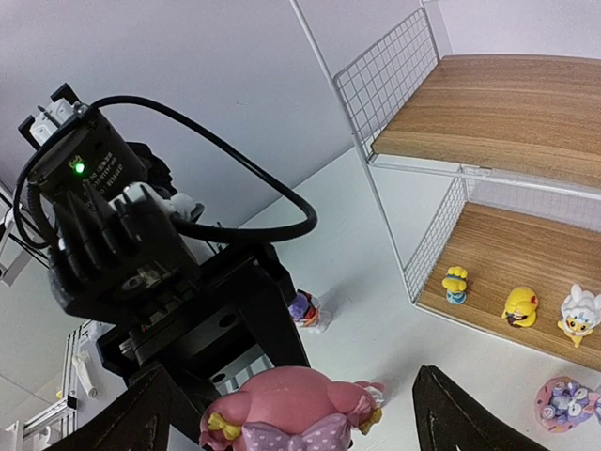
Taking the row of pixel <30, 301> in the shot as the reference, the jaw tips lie below it.
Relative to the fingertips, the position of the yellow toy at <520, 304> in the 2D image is higher.
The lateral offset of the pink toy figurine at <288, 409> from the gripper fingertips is 0.001 meters left.
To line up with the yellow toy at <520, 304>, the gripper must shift right.
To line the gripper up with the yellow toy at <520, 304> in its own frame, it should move 0.237 meters right and 0.105 meters down.
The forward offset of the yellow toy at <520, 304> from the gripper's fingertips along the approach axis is 0.143 meters.
